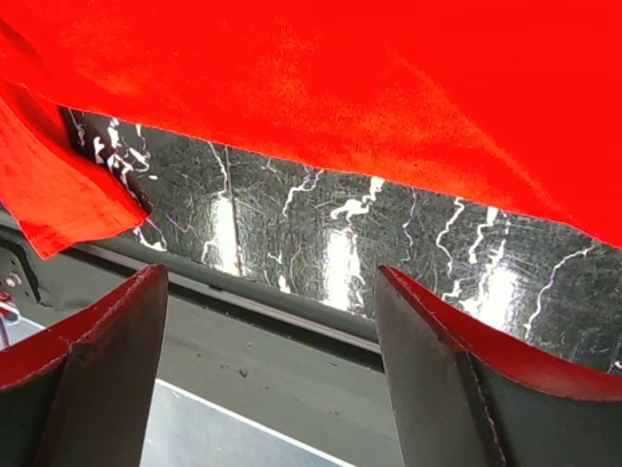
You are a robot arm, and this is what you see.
how far away is the spot at <4, 306> from the camera in this shot
(1) 785 mm (2) 543 mm
2
Find the distance between the shirt near <308, 16> and the camera.
(1) 219 mm (2) 328 mm
1
Looking at this photo, what's the depth of the spot at <333, 20>?
(1) 993 mm (2) 359 mm (3) 216 mm (4) 597 mm
3
